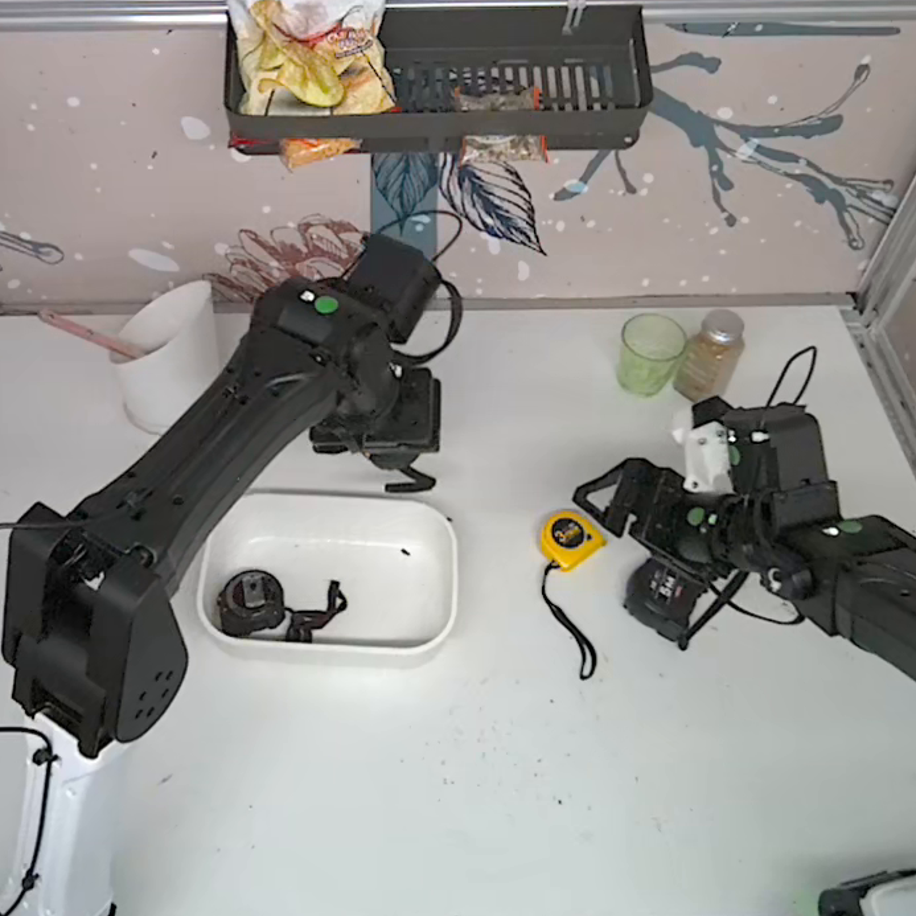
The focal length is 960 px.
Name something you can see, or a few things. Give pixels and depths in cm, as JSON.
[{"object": "green plastic cup", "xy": [652, 344], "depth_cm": 115.0}, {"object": "pink utensil handle", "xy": [130, 349], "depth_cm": 107.6}]
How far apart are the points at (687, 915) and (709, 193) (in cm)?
80.3
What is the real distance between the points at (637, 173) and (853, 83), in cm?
24.9
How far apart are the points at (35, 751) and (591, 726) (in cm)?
53.0
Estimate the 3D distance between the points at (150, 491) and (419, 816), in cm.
46.7
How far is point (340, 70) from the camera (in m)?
0.893
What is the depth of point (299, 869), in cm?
81.5
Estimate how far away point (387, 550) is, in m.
1.005
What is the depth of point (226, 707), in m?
0.911
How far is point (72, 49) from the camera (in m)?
1.027
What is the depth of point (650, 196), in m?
1.189
